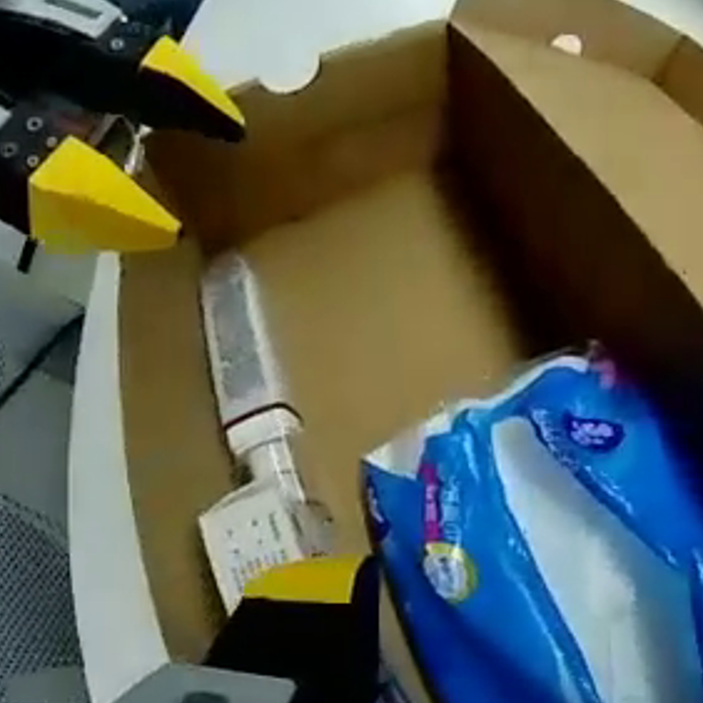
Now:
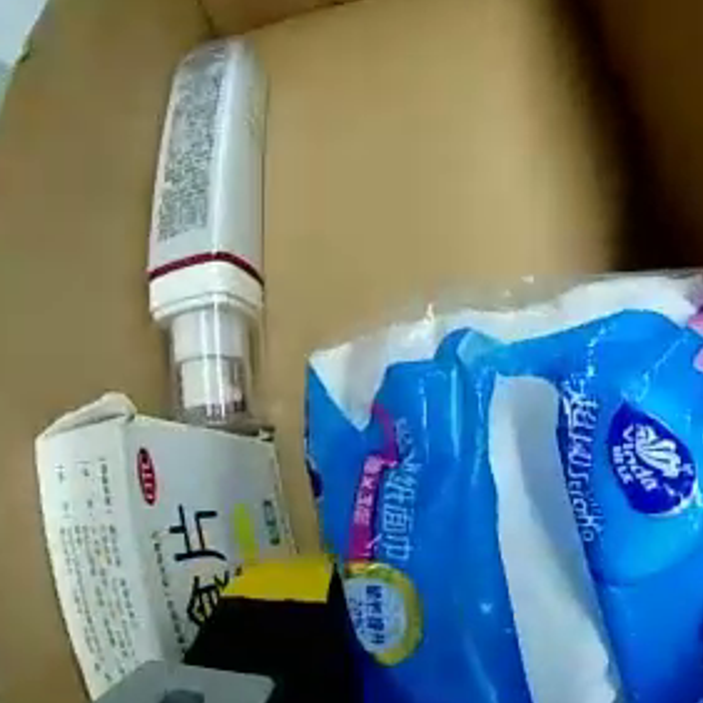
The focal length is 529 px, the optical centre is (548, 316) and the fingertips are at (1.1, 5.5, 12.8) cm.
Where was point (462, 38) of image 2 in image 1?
[392, 225]
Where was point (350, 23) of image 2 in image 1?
[311, 230]
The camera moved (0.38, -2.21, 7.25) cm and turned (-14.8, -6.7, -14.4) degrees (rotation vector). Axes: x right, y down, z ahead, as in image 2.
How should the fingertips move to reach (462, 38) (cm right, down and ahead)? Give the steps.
Match in image 1: (392, 225)
Lens distortion: too large to triangulate
Estimated depth ≈ 16.3 cm
Right of the camera ≈ -3.0 cm
Down from the camera ≈ -9.6 cm
From the fingertips = (right, down, depth) − fingertips = (-3.0, -9.6, 16.3) − (1.1, 5.5, 12.8) = (-4.1, -15.1, 3.5) cm
Between the fingers? no
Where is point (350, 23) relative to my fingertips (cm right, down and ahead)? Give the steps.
Match in image 1: (311, 230)
Lens distortion: too large to triangulate
Estimated depth ≈ 16.5 cm
Right of the camera ≈ -7.4 cm
Down from the camera ≈ -10.9 cm
From the fingertips = (right, down, depth) − fingertips = (-7.4, -10.9, 16.5) − (1.1, 5.5, 12.8) = (-8.5, -16.4, 3.7) cm
Between the fingers? no
